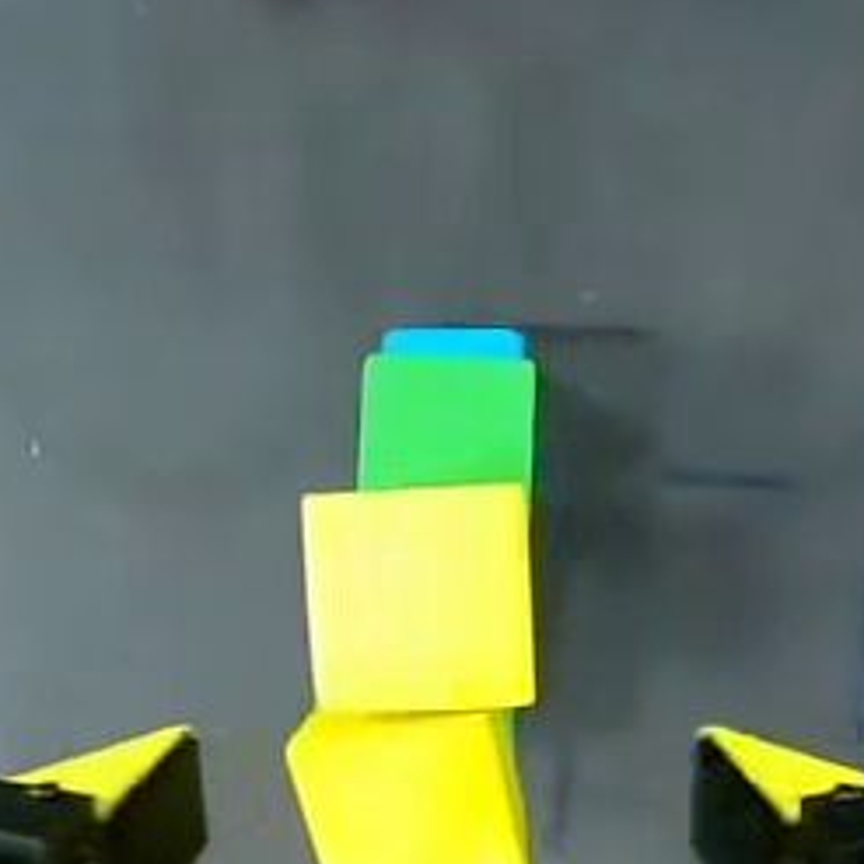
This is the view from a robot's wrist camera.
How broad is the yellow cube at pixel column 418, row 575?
3 cm
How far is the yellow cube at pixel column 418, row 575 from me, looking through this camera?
10 cm
